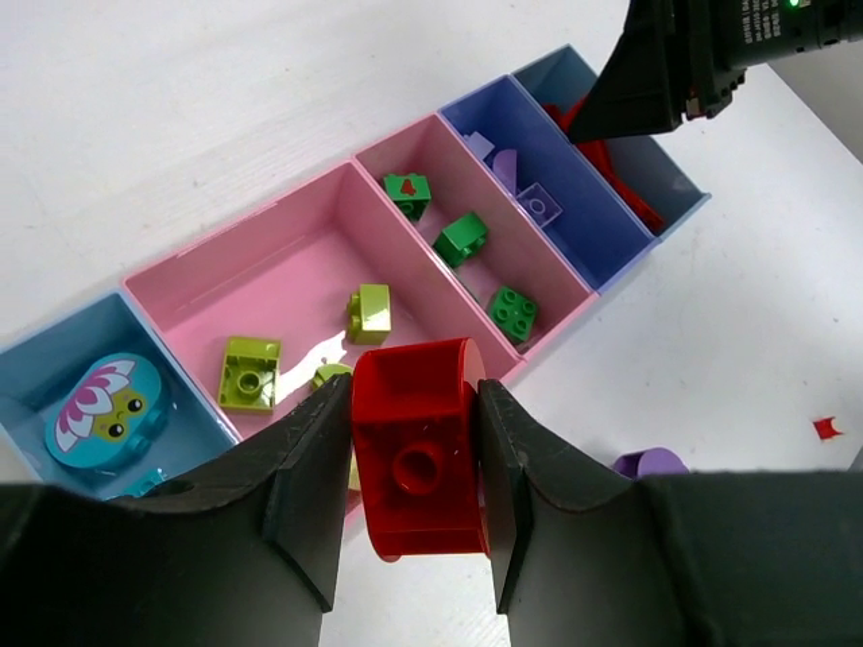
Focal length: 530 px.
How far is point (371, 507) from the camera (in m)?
0.138
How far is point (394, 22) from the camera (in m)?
0.468
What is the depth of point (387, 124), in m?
0.429
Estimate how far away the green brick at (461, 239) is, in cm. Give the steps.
Actual span ≈ 2.7 cm
Edges: (450, 224), (473, 254)
Apparent span = √((473 − 450)² + (254 − 224)²) = 38 px
Distance = focal length × actual span ÷ apparent span = 530 × 2.7 ÷ 38 = 37.7 cm
